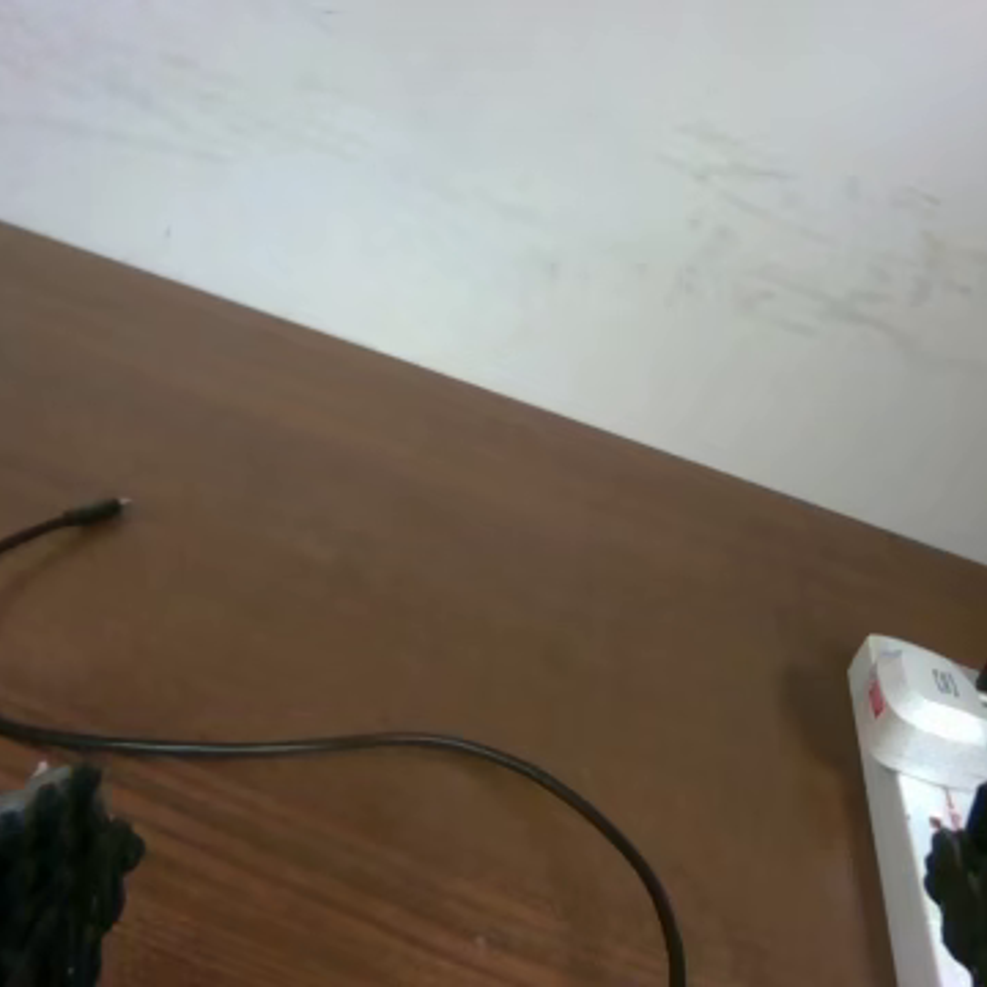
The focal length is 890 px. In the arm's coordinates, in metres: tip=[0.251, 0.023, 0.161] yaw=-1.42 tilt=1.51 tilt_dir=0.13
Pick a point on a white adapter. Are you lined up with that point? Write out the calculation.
White adapter: at (949, 719)
Going straight down, the gripper lands: below the picture
Error right in the picture ~ 0.198 m
Error up in the picture ~ 0.198 m
Picture right, in the arm's axes = (cos(yaw), sin(yaw)) = (cos(-1.42), sin(-1.42)) = (0.150, -0.989)
Picture up, in the arm's axes = (-sin(yaw), cos(yaw)) = (0.989, 0.150)
Move = error right * picture right + error up * picture up = 0.198 * (0.150, -0.989) + 0.198 * (0.989, 0.150) = (0.226, -0.166) m
Goal = tip + move = (0.251, 0.023) + (0.226, -0.166) = (0.477, -0.143) m
Distance to move = sqrt(0.226**2 + (-0.166)**2) = 0.280 m
Lined up (within 0.02 m)? 0.280 >= 0.02, so no
